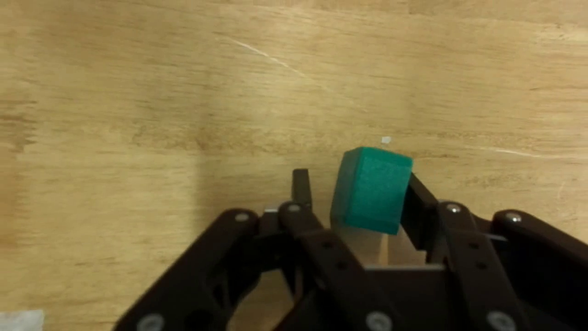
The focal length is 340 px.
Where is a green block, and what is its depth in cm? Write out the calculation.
Position in the image: (376, 169)
Endpoints: (362, 228), (380, 149)
Size in pixels = √((380 - 362)² + (228 - 149)²) = 81 px
Actual size ≈ 3.5 cm
Distance = focal length × actual size / size in pixels = 340 × 3.5 / 81 = 14.7 cm
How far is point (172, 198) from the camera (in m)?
0.168
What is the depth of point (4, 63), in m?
0.161
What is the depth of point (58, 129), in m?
0.163
